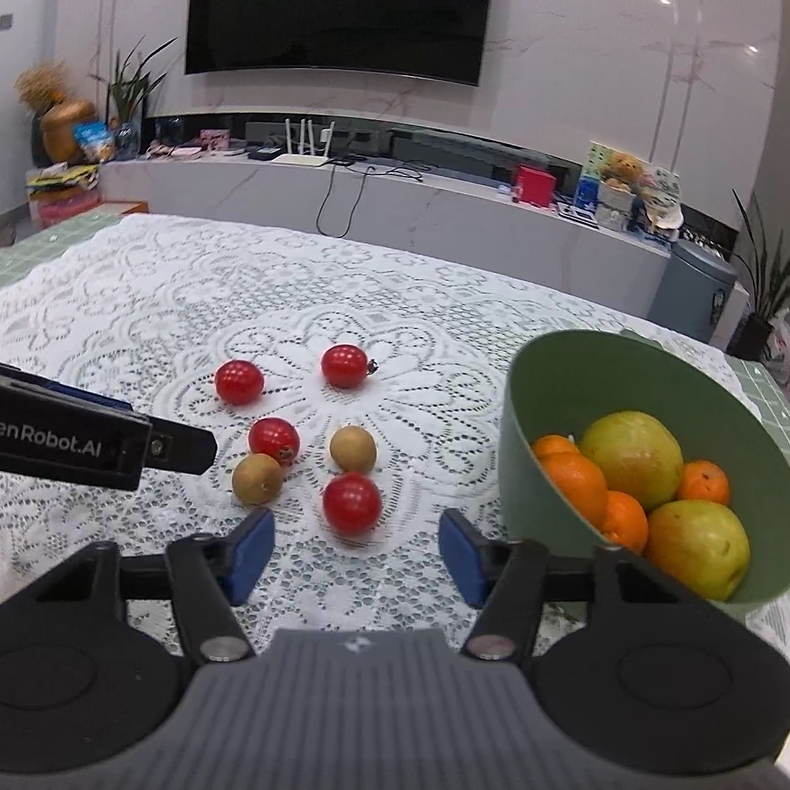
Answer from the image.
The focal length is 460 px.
Which side of the image is free of the small tan fruit located at (256, 481), right or left?
Right

In a mirror-image copy of the picture, is the small tan fruit located at (256, 481) farther left than the yellow-green fruit located at (637, 456)?
No

